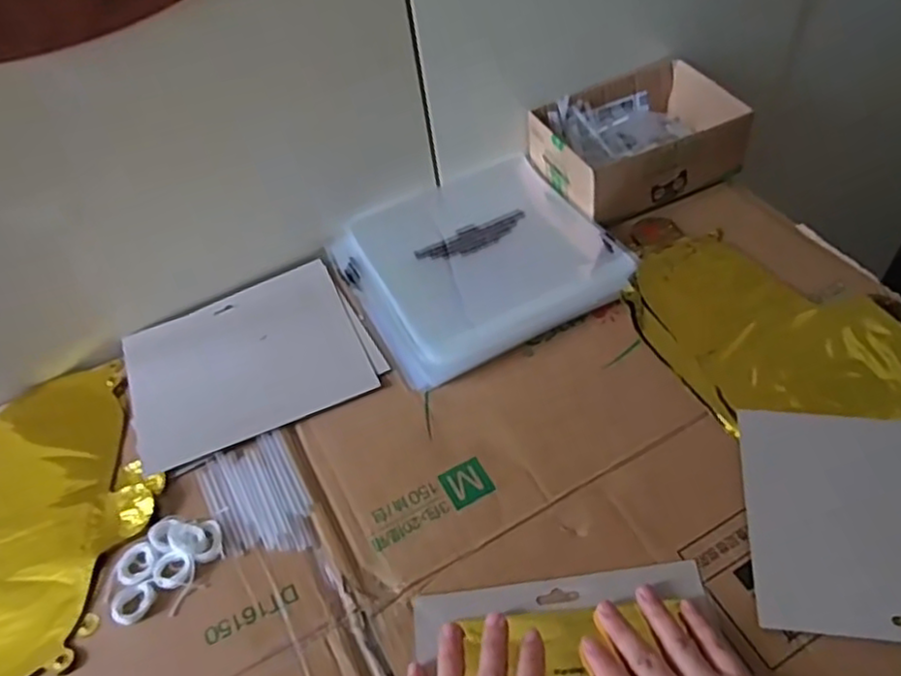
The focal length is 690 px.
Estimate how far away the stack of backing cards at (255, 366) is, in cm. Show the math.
Endpoints: (130, 414), (358, 319)
True size ≈ 21.5 cm
Apparent size = √((358 - 130)² + (414 - 319)²) = 247 px
Depth = focal length × true size / apparent size = 690 × 21.5 / 247 = 60.1 cm
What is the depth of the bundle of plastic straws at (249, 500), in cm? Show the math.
Endpoints: (256, 438), (303, 551)
True size ≈ 9.1 cm
Apparent size = √((303 - 256)² + (551 - 438)²) = 122 px
Depth = focal length × true size / apparent size = 690 × 9.1 / 122 = 51.5 cm
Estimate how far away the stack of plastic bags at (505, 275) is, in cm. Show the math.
Endpoints: (369, 324), (587, 218)
True size ≈ 23.0 cm
Apparent size = √((587 - 369)² + (324 - 218)²) = 242 px
Depth = focal length × true size / apparent size = 690 × 23.0 / 242 = 65.6 cm
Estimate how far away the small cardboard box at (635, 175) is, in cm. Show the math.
Endpoints: (542, 178), (744, 102)
True size ≈ 22.0 cm
Apparent size = √((744 - 542)² + (178 - 102)²) = 216 px
Depth = focal length × true size / apparent size = 690 × 22.0 / 216 = 70.3 cm
